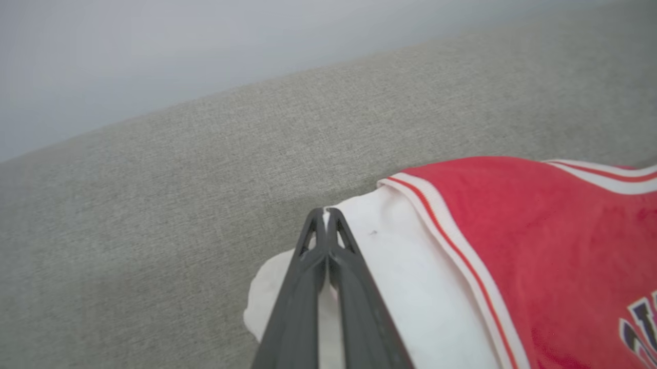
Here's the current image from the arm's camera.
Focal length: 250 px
Query: Please tell me the depth of the point at [241, 120] as seen from the camera.
Result: 8.7 inches
Query: How far off is the point at [92, 306] from whoever took this picture?
Result: 6.2 inches
Query: What is the distance between the camera and the point at [457, 69]?
Result: 9.7 inches
Query: distance camera the point at [126, 235]
Result: 7.0 inches
Query: Depth of the point at [60, 193] from the viewer?
Result: 7.7 inches
Query: Can you tell how far the point at [311, 122] is from the camera?
Result: 8.5 inches
